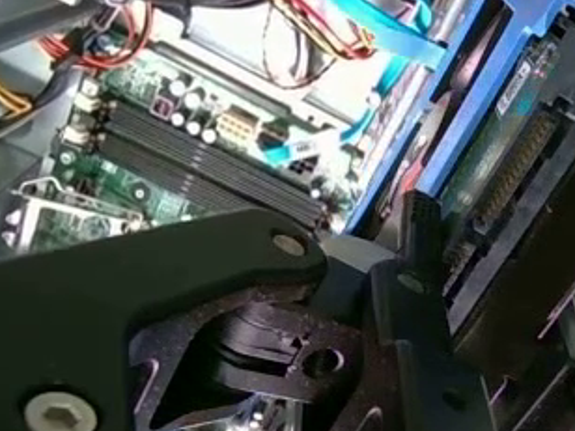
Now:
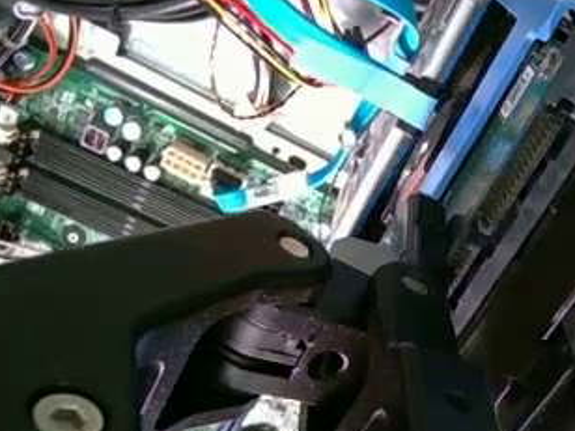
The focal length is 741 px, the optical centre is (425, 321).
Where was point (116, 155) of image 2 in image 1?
[179, 121]
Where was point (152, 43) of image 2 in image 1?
[209, 29]
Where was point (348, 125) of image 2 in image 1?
[374, 90]
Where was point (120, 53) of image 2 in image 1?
[183, 36]
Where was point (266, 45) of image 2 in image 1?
[309, 24]
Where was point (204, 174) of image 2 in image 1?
[252, 136]
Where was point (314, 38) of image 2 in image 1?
[356, 7]
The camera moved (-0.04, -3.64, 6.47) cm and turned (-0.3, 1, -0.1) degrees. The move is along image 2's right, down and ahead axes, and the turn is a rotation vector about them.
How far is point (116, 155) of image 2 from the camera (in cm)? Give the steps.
In image 1: (179, 121)
Lens distortion: small
Without the rotation = (179, 121) rotated by (0.3, -1, 0.1) degrees = (165, 115)
Shift in x = 165 - 116 = 49 px
Pixels from centre = 165 - 425 = -260 px
Depth = (focal length × move right - pixels from centre × move ahead) / shift = (741 × (-0.04) - (-260) × 6.47) / 49 = (-29.64 - (-1682.2)) / 49 = 1652.56 / 49 = 33.7 cm
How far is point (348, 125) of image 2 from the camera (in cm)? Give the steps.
In image 1: (374, 90)
Lens distortion: small
Without the rotation = (374, 90) rotated by (0.3, -1, 0.1) degrees = (361, 85)
Shift in y = 85 - 125 = -40 px
Pixels from centre = 85 - 321 = -236 px
Depth = (focal length × move down - pixels from centre × move ahead) / shift = (741 × (-3.64) - (-236) × 6.47) / (-40) = (-2697.24 - (-1526.92)) / (-40) = -1170.32 / (-40) = 29.3 cm
